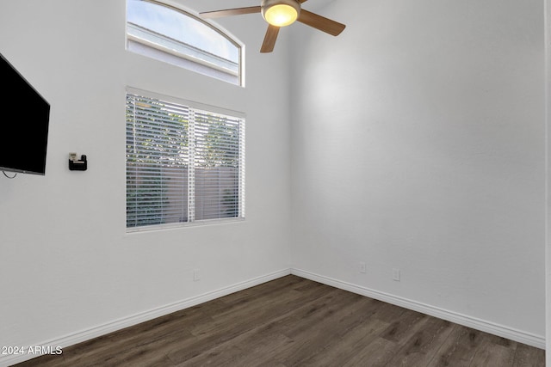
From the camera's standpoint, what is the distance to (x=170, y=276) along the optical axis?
9.67 feet

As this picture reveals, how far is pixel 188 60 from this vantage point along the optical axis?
3.23 meters

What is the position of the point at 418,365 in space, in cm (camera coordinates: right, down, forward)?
(108, 137, 210)

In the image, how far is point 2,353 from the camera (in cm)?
204

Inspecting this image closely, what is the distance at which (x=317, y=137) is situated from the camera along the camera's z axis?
392cm

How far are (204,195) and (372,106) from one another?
2.27m

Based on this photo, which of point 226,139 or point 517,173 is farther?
point 226,139

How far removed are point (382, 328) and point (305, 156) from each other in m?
2.36

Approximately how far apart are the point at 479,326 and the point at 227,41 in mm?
4201

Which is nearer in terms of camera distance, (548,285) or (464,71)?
(548,285)

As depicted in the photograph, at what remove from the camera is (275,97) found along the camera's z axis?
4055mm

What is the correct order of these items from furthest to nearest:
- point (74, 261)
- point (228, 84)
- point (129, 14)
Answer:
point (228, 84)
point (129, 14)
point (74, 261)

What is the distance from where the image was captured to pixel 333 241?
375 cm

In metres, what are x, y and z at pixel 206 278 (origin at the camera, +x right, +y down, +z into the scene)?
(-0.81, 1.10, 3.25)

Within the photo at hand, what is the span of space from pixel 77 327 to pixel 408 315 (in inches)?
122

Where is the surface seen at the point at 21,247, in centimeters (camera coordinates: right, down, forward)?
(-193, 48, 212)

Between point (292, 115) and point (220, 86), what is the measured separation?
127cm

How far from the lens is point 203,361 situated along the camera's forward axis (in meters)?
2.13

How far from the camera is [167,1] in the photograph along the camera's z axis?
300cm

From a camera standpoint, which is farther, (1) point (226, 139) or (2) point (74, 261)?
(1) point (226, 139)

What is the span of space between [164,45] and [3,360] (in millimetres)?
3075

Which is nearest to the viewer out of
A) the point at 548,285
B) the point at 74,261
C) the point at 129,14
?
the point at 548,285

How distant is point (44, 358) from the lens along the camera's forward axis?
2145 millimetres
